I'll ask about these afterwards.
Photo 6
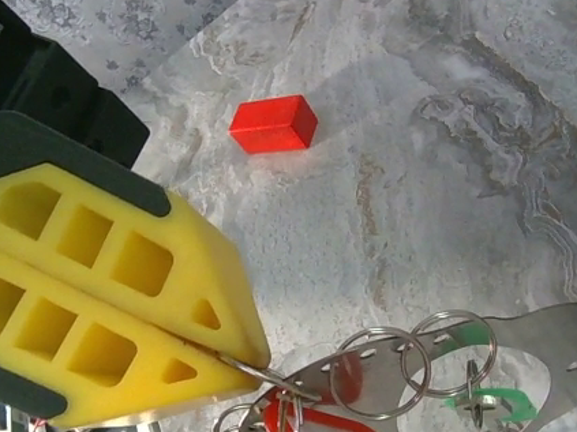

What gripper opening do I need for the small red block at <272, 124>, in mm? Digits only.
40
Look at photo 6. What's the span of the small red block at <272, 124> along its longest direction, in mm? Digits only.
69
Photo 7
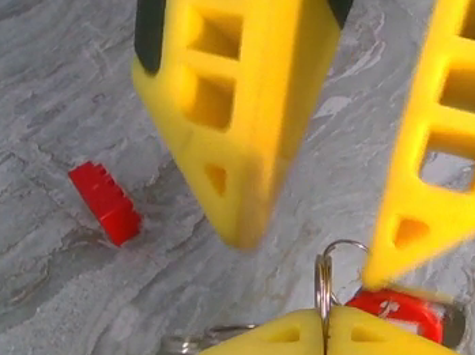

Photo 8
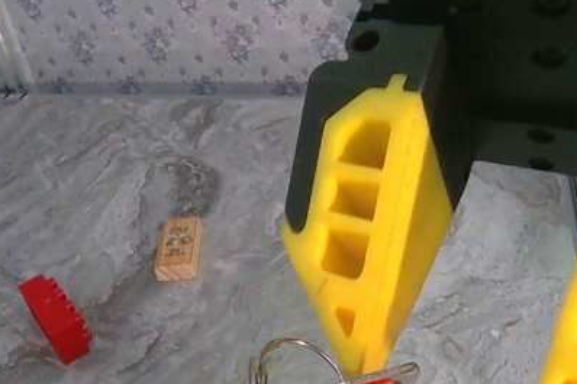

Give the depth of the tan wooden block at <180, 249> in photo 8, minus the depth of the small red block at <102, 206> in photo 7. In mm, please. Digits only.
72
